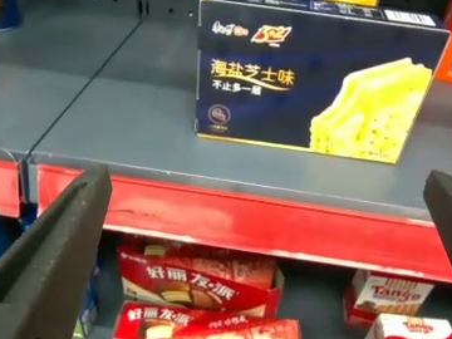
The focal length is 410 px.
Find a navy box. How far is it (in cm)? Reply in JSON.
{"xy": [317, 67], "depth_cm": 30.0}
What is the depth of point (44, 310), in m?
0.080
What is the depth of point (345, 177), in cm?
32.7
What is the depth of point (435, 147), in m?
0.374
